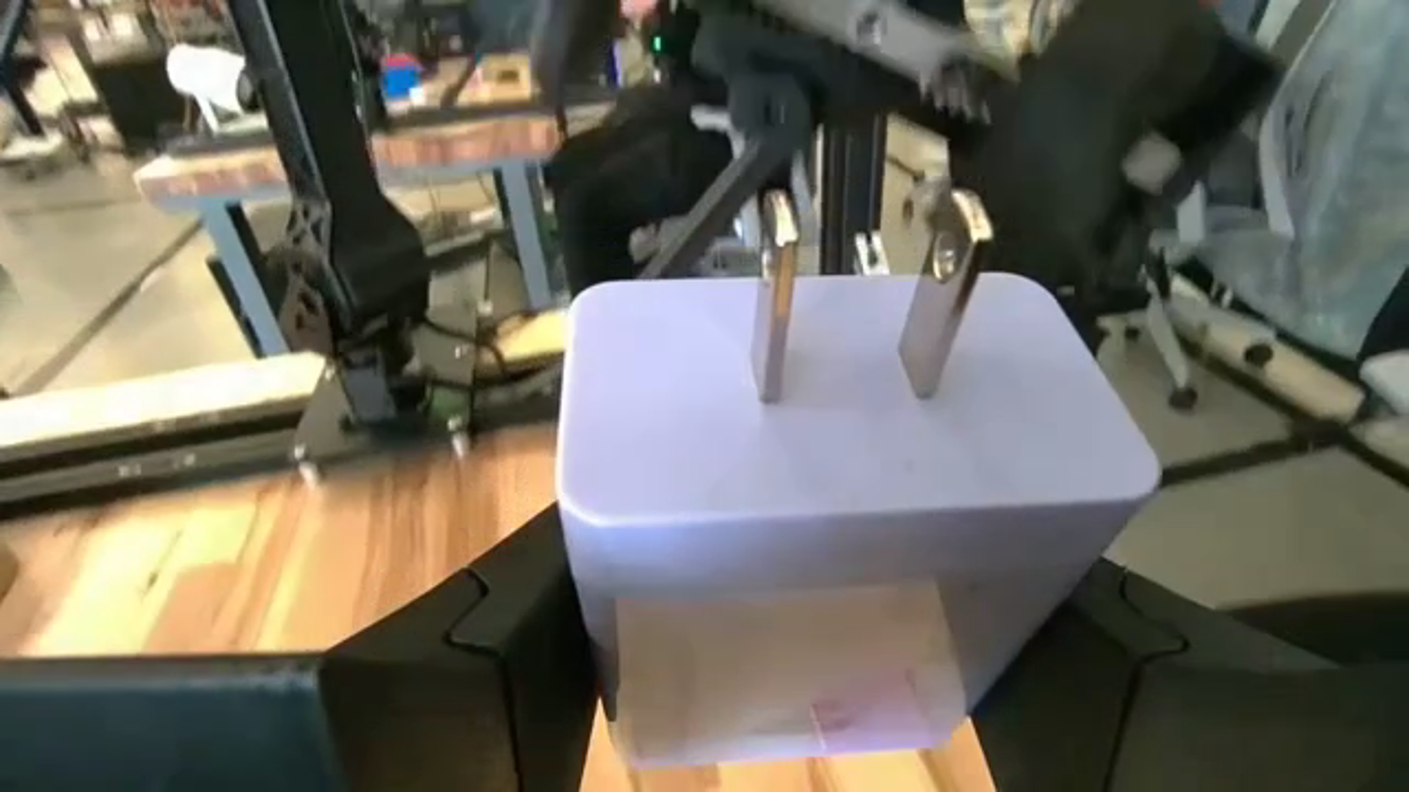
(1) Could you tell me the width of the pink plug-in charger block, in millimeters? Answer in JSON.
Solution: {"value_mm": 44}
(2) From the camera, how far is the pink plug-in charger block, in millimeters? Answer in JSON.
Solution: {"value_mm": 54}
